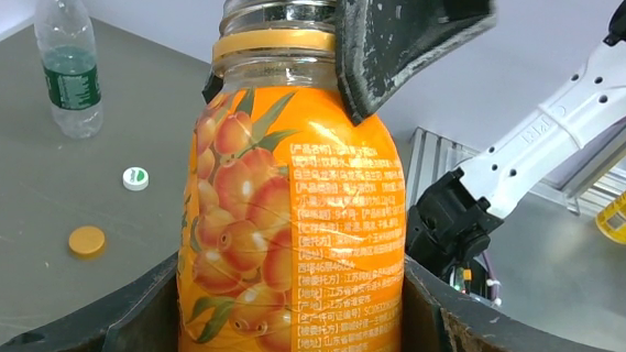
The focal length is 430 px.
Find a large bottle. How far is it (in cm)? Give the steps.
Position in the image: (62, 21)
Endpoints: (40, 53), (93, 42)
Apparent size = √((93 - 40)² + (53 - 42)²) = 54 px
Real size ≈ 6.1 cm
Distance = focal length × real size / apparent size = 430 × 6.1 / 54 = 48.6 cm
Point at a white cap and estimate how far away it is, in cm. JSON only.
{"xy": [134, 179], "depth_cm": 56.5}
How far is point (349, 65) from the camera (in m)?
0.098
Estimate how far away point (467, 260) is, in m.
0.493
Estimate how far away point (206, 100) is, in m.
0.127
